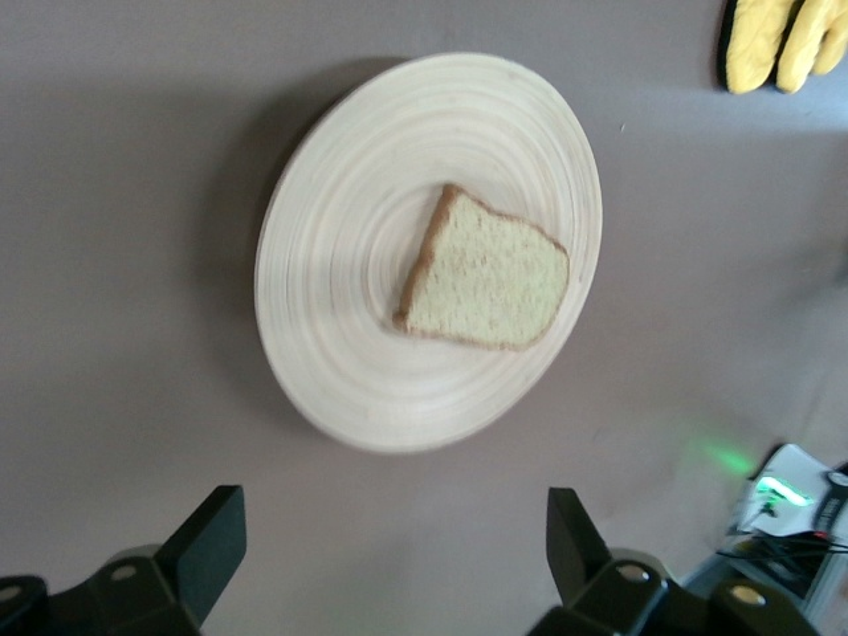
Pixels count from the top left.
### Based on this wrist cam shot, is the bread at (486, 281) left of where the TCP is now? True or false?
false

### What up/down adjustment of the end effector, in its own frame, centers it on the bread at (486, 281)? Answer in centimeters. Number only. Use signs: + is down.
-7.4

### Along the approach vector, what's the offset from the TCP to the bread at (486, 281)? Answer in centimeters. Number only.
26.2

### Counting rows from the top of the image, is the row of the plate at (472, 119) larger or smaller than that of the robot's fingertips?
smaller

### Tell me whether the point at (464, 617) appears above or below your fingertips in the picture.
below

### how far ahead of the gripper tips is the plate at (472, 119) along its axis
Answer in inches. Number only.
8.6

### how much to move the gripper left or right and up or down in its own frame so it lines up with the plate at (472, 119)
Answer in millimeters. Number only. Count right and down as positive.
(+41, -189)

